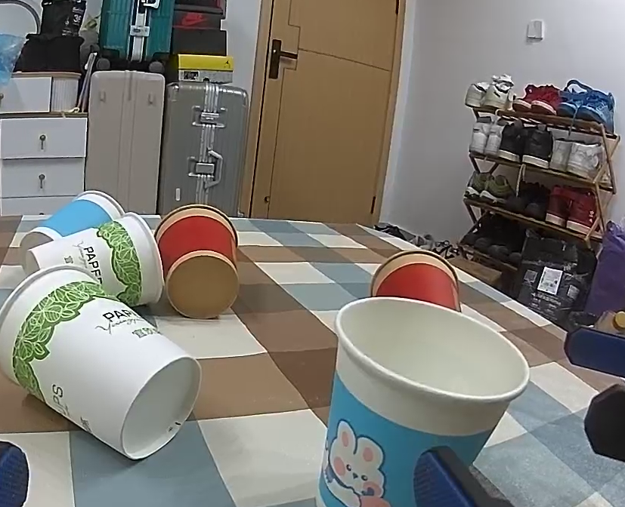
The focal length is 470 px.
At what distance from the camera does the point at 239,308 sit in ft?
1.321

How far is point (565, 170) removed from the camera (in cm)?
196.2

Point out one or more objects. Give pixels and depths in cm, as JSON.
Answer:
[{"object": "shoe rack", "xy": [543, 170], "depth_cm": 210.3}, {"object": "green-and-white cup", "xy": [97, 357], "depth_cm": 18.6}, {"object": "blue cup", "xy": [74, 219], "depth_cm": 38.5}, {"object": "red cup", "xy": [199, 268], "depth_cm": 35.6}]

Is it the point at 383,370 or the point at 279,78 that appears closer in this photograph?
the point at 383,370

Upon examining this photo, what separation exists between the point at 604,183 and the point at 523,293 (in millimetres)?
661

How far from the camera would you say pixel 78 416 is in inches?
7.19

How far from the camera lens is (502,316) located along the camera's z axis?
0.490 metres

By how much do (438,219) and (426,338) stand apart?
301.4cm

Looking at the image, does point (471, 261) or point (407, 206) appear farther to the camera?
point (407, 206)

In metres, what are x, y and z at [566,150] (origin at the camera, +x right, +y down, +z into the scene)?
(1.232, -0.526, 1.971)

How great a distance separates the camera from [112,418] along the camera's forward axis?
0.583 feet

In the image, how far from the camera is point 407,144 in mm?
3408

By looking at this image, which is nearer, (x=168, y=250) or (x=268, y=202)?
(x=168, y=250)

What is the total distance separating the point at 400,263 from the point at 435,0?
137.90 inches

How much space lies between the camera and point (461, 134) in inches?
115.86

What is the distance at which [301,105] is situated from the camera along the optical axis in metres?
2.983

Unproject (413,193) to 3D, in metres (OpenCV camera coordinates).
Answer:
(0.746, -0.447, 3.350)

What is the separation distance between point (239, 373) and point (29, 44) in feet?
6.509
